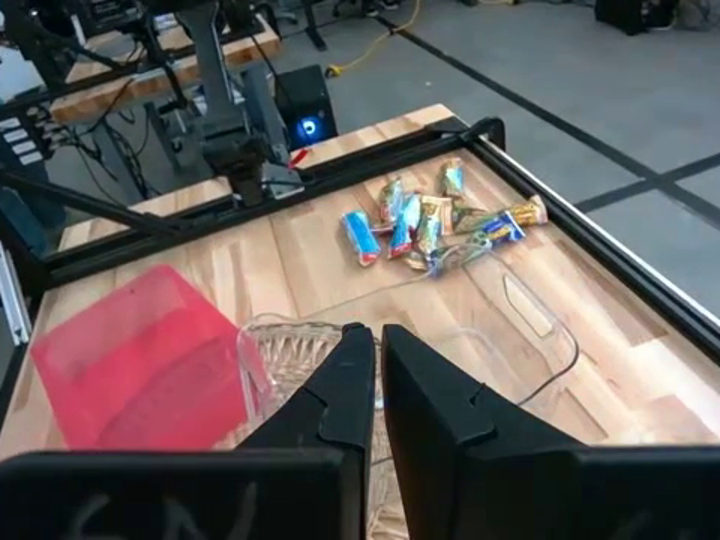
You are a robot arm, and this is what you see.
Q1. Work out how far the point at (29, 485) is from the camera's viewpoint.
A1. About 0.033 meters

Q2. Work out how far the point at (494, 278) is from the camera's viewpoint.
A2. About 0.589 meters

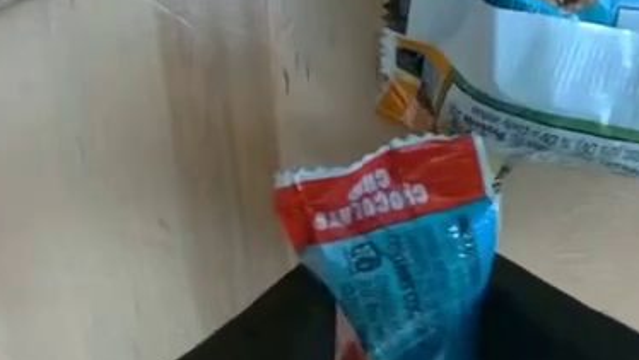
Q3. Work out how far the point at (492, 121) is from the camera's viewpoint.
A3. About 0.082 meters

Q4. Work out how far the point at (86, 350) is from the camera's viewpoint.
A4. About 0.119 meters

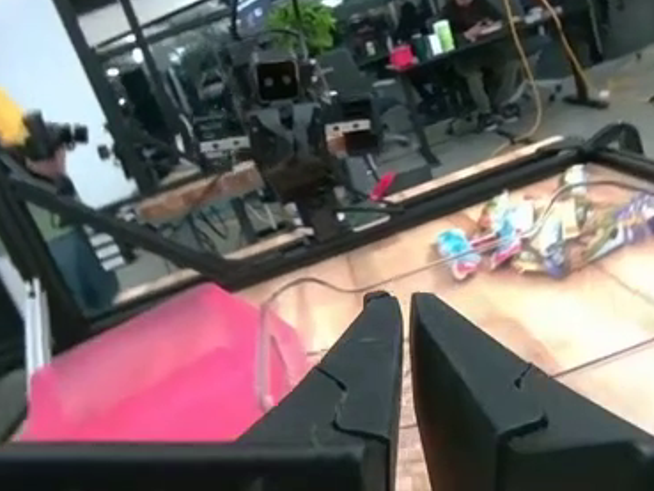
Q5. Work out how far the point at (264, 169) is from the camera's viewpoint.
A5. About 0.579 meters

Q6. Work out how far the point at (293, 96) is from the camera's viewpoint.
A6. About 0.588 meters

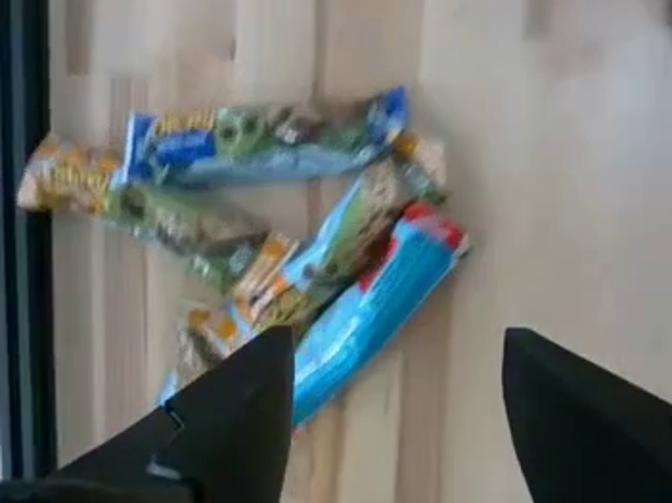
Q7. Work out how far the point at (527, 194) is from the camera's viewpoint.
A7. About 0.279 meters

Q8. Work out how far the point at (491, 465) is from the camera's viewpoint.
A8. About 0.299 meters

